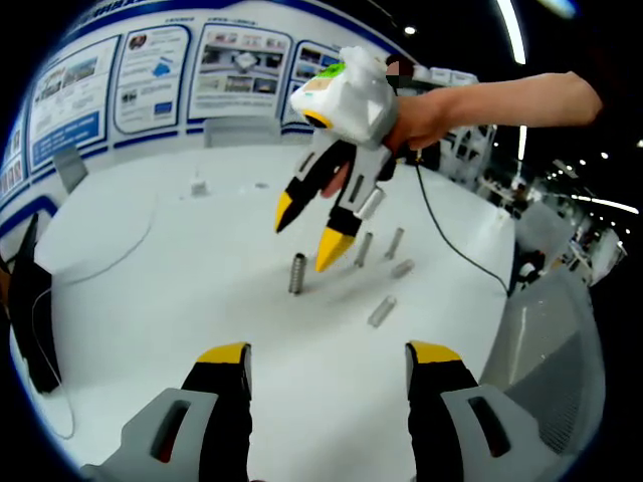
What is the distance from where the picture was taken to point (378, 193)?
17.6cm

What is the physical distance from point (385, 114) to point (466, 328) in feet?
0.992

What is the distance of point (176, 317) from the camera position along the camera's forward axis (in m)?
0.185

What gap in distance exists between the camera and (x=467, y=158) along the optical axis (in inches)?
92.46

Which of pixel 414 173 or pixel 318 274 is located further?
pixel 414 173

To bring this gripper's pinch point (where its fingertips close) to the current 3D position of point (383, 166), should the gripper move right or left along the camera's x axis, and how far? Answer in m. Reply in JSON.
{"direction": "right", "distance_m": 0.046}

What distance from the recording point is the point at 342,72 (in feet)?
0.384

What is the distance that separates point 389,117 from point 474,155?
3385 mm

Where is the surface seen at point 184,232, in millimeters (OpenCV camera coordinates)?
(-239, -23, 306)

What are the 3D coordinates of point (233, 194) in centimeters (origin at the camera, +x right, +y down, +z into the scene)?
(-21.3, -12.0, 45.5)

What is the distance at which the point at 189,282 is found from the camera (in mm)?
230

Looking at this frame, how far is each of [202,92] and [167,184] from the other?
165.9 cm

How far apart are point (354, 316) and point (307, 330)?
61 millimetres

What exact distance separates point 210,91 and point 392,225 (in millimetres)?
2033

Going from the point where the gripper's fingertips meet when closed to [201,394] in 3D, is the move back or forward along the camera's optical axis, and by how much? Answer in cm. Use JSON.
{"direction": "back", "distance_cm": 6.1}

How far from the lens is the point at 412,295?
11.61 inches

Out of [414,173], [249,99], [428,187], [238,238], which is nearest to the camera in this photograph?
[238,238]

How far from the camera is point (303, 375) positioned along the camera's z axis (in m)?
0.176

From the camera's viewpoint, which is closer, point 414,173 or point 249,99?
point 414,173

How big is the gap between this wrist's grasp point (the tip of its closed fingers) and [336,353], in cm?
10.1

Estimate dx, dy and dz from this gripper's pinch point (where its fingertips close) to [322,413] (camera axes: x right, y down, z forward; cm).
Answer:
(-0.6, 8.9, 3.0)

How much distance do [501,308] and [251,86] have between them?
2367mm

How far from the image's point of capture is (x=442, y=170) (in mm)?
2081

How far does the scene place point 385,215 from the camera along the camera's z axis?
0.518m

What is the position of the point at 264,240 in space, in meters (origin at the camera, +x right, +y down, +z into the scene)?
(-0.098, -0.009, 0.336)

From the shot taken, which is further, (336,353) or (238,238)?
(238,238)

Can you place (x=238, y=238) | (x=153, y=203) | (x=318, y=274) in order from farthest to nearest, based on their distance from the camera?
1. (x=153, y=203)
2. (x=238, y=238)
3. (x=318, y=274)
